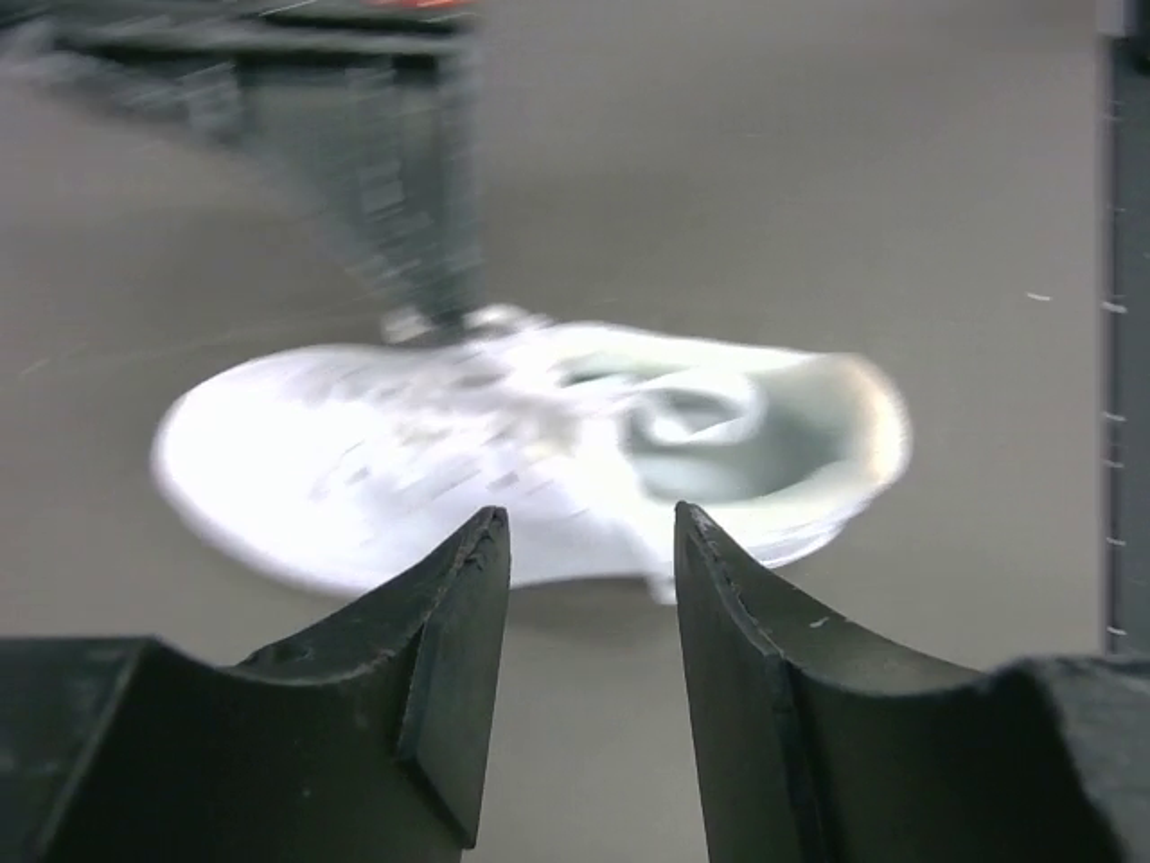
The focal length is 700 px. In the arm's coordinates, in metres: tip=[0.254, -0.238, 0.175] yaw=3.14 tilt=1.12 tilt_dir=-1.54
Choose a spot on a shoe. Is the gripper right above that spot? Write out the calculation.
Shoe: pixel (326, 466)
Going straight down, the gripper lands at: (609, 553)
Offset right in the picture ≈ -0.102 m
Offset up in the picture ≈ 0.032 m
Picture right, in the arm's axes = (cos(yaw), sin(yaw)) = (cos(3.14), sin(3.14)) = (-1.000, 0.002)
Picture up, in the arm's axes = (-sin(yaw), cos(yaw)) = (-0.002, -1.000)
Move = offset right * picture right + offset up * picture up = -0.102 * (-1.000, 0.002) + 0.032 * (-0.002, -1.000) = (0.102, -0.032) m
New position = tip + move = (0.254, -0.238) + (0.102, -0.032) = (0.356, -0.270) m
Length of the move = sqrt(0.102^2 + (-0.032)^2) = 0.107 m
Lined up (within 0.02 m)? 0.107 >= 0.02, so no
